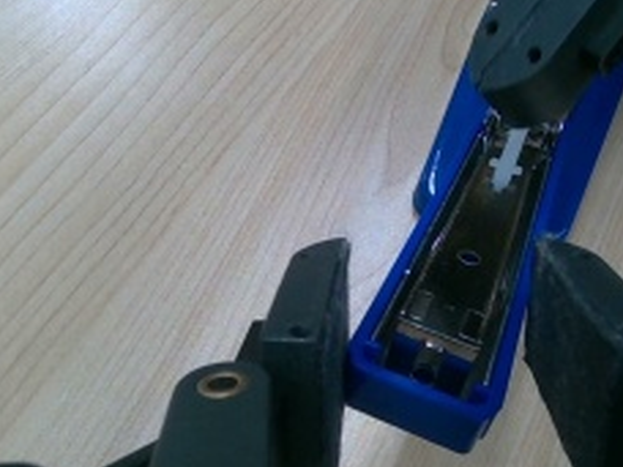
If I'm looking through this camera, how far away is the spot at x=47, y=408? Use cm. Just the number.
16.7

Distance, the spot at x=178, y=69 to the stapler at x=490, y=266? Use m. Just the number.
0.160

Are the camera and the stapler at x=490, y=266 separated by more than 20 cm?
nope

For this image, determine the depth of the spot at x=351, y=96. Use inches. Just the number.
8.5

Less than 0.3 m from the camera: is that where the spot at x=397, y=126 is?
yep

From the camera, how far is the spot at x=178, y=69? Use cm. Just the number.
22.7

